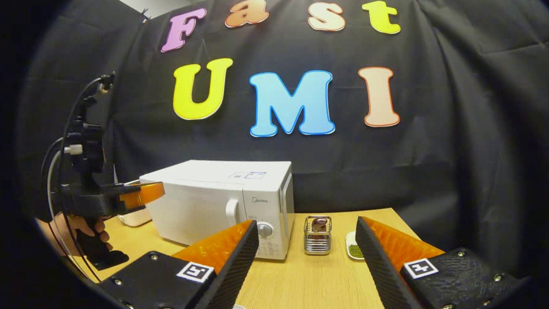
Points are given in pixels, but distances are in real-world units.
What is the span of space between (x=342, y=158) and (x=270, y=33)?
71.5 cm

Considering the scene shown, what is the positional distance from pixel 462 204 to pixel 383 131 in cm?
52.9

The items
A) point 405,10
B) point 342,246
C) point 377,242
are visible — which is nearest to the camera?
point 377,242

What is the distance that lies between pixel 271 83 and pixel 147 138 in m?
0.72

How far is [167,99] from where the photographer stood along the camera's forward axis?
853mm

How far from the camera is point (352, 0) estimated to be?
2.192ft

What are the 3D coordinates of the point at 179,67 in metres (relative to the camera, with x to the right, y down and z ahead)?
(-0.508, -0.481, 0.835)

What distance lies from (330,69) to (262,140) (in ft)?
1.44

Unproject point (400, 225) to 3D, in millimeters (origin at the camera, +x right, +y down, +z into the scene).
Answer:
(407, 285, 520)

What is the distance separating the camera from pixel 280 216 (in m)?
0.41

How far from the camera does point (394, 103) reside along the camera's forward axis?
672 millimetres

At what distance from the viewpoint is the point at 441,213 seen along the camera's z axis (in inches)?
22.83

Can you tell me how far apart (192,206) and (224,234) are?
1.179 feet

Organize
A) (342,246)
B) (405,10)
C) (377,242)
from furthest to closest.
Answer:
(405,10)
(342,246)
(377,242)

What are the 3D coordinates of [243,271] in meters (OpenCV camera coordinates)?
(-0.023, 0.085, 0.105)

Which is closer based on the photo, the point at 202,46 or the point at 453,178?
the point at 453,178

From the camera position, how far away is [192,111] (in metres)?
0.83

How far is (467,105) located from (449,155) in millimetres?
266

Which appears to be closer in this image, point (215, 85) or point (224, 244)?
point (224, 244)

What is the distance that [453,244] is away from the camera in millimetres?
528

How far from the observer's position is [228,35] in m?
0.79

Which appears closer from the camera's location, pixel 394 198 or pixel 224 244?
pixel 224 244

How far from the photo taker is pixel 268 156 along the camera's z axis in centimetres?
78.7
